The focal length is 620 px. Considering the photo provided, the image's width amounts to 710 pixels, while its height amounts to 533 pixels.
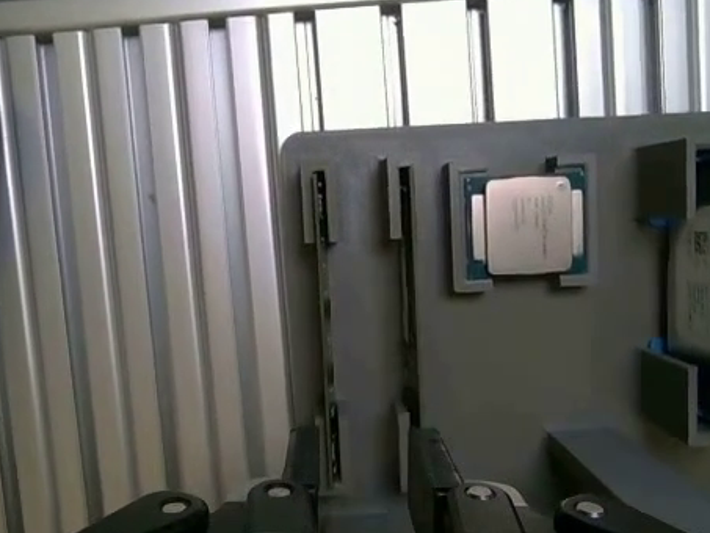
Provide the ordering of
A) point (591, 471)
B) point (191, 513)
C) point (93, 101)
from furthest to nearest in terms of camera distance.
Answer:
point (93, 101)
point (591, 471)
point (191, 513)

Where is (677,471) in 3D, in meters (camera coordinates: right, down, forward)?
(0.153, 0.097, 0.301)

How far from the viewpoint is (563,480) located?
0.297 metres

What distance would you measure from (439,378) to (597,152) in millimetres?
126

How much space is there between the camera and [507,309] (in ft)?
0.949

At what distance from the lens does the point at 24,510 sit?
286mm

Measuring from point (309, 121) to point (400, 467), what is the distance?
0.547 feet

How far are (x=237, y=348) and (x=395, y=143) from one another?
0.121 metres

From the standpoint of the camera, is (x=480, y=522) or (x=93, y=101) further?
(x=93, y=101)

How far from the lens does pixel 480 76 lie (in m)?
0.292

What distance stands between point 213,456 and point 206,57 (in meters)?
0.189

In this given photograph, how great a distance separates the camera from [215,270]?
0.946 ft

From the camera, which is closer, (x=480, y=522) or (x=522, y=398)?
(x=480, y=522)

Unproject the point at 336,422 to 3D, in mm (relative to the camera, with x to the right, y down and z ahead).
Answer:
(-9, 71, 281)

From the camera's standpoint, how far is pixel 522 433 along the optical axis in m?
0.294

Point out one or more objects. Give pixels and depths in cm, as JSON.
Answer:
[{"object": "ram", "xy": [326, 326], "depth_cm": 27.9}]

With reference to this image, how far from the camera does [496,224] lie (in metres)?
0.272

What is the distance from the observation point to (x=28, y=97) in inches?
10.94
